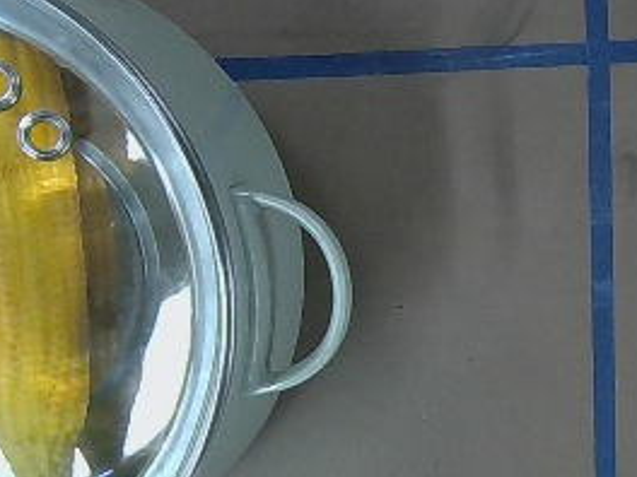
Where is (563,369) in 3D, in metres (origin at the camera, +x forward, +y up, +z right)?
(0.496, -0.060, 0.111)

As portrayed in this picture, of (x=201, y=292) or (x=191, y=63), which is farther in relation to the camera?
(x=191, y=63)

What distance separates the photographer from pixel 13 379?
17.43 inches

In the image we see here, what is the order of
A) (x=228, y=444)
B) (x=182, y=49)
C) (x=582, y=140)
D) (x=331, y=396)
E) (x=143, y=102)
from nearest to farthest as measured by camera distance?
1. (x=143, y=102)
2. (x=228, y=444)
3. (x=182, y=49)
4. (x=582, y=140)
5. (x=331, y=396)

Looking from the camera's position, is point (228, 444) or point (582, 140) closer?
point (228, 444)

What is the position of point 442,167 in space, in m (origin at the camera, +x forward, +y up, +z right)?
(0.495, 0.032, 0.055)

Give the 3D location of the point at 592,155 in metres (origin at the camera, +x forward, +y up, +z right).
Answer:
(0.484, 0.037, 0.120)

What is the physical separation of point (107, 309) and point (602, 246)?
0.21 m

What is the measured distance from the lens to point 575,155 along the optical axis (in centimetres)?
48.5

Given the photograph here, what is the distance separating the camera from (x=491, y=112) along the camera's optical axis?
0.49 metres

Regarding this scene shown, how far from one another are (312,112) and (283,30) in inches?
1.47

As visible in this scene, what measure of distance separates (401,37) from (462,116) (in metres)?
0.04

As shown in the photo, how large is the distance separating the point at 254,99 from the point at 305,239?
0.214ft

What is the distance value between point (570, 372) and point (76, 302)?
214mm

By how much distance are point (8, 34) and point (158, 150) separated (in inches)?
3.52

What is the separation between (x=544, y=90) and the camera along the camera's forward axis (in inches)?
19.06

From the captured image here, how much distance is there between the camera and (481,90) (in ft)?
1.60

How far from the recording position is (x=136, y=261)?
474 millimetres

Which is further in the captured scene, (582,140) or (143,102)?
(582,140)

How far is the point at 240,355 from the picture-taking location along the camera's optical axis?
38.8 cm

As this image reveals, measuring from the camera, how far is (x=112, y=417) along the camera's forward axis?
1.525ft

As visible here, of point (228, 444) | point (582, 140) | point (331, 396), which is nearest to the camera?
point (228, 444)

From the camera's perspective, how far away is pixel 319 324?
1.669 feet
